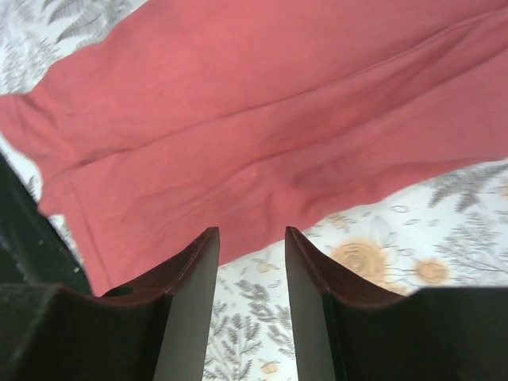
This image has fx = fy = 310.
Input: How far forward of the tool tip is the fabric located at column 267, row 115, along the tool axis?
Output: 4.6 inches
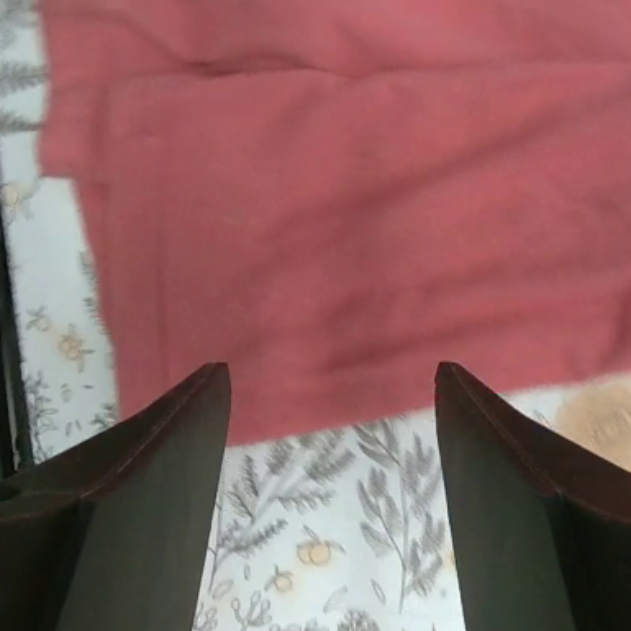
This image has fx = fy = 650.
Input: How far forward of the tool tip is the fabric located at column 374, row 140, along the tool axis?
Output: 4.5 inches
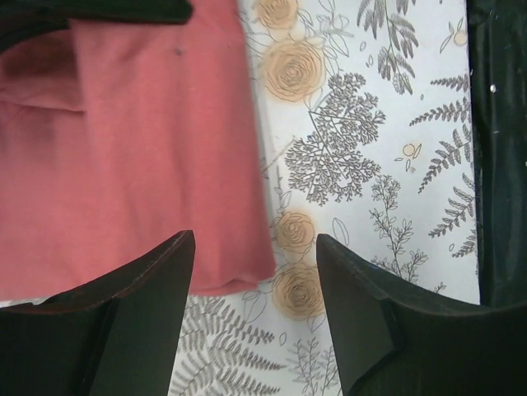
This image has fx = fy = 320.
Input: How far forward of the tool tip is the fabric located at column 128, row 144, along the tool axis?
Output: 2.7 inches
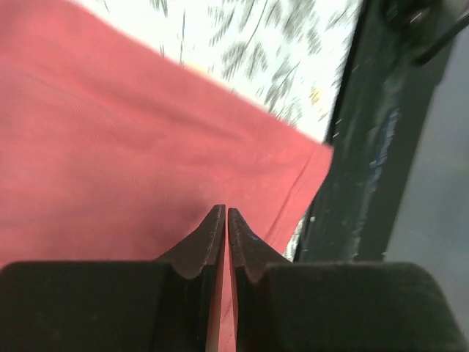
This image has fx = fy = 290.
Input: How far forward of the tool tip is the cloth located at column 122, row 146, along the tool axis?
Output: 1.1 inches
